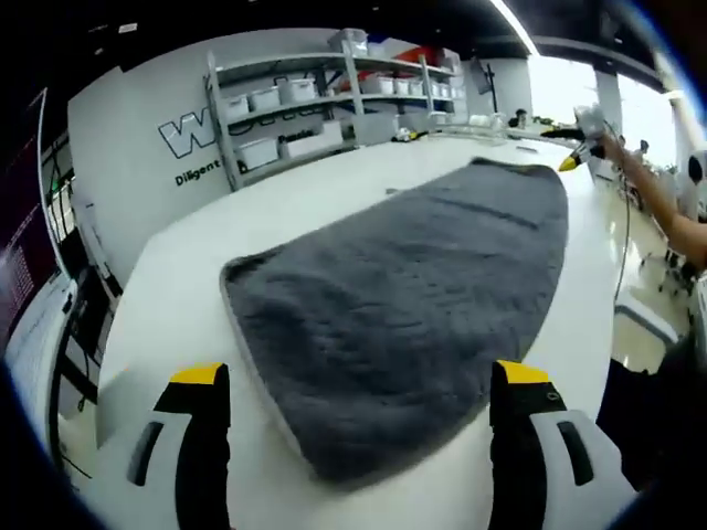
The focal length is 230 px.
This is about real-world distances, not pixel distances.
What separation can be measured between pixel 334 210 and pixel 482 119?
1068 mm

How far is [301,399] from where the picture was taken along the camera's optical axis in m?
0.14

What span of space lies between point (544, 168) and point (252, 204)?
32.39 inches

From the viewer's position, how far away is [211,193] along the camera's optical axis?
2.13 metres

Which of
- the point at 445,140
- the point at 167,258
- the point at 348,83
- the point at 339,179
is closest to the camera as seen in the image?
the point at 167,258

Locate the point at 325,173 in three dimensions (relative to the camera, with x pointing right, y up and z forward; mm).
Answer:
(-114, 308, 755)

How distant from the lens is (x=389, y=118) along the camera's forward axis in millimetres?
2226

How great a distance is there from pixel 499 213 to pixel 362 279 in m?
0.24

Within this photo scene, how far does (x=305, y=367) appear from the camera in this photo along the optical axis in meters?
0.16

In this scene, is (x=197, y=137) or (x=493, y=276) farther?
(x=197, y=137)

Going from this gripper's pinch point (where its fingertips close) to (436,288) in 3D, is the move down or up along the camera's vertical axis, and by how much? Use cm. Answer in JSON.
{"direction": "up", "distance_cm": 2.8}

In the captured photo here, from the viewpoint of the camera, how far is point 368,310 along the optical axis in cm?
20.0

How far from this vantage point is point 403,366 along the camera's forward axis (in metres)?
0.15

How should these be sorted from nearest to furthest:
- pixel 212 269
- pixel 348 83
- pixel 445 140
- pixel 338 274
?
pixel 338 274 → pixel 212 269 → pixel 445 140 → pixel 348 83

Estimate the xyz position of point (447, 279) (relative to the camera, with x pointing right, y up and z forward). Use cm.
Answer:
(8.6, -1.5, 21.5)

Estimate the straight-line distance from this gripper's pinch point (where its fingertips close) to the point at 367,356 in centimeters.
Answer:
4.2

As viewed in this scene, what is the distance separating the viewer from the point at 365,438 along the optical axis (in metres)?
0.11

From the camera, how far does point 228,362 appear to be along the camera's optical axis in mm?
176

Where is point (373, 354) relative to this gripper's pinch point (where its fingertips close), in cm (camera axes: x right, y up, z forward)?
(1.4, -1.6, 3.7)

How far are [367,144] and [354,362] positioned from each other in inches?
97.38

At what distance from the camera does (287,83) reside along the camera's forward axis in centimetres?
170.9

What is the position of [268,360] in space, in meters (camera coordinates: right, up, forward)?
(-0.072, -0.077, 0.167)

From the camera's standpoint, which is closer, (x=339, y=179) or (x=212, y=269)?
(x=212, y=269)

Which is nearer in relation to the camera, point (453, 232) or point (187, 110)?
point (453, 232)

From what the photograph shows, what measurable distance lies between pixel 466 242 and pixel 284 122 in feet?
9.50

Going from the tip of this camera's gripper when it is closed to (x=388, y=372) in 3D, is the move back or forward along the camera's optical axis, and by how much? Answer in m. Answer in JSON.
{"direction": "forward", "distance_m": 0.023}

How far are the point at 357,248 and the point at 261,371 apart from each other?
18.2cm
